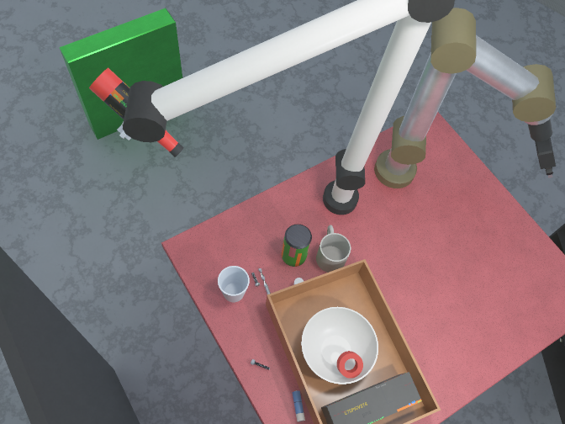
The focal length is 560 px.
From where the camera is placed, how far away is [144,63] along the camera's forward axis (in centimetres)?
235.5

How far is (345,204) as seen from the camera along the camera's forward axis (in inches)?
58.98

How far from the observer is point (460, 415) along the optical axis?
7.030 feet

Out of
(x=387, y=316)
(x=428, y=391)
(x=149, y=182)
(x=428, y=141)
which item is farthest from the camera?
(x=149, y=182)

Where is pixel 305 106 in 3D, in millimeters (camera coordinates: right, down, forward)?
(113, -519, 2763)

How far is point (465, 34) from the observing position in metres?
1.100

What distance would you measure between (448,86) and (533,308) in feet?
2.049

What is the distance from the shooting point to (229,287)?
1401 millimetres

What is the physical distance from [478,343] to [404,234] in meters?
0.330

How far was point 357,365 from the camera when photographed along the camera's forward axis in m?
1.286

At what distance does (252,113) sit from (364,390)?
175.3 centimetres

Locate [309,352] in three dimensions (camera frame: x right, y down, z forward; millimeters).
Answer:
(64, 331, 1321)

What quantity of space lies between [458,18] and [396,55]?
8.15 inches

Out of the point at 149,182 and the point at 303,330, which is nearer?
the point at 303,330

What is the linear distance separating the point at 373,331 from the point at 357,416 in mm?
197

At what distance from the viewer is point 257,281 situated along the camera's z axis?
55.53 inches

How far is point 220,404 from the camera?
6.876 feet

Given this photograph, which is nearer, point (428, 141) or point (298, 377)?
point (298, 377)

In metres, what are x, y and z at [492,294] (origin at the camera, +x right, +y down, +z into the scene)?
(0.538, 0.213, 1.448)

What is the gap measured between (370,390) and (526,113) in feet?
2.335

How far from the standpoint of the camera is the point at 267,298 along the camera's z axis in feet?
4.361

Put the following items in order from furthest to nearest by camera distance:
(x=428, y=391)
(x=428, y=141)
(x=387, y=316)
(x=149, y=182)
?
(x=149, y=182) > (x=428, y=141) > (x=387, y=316) > (x=428, y=391)
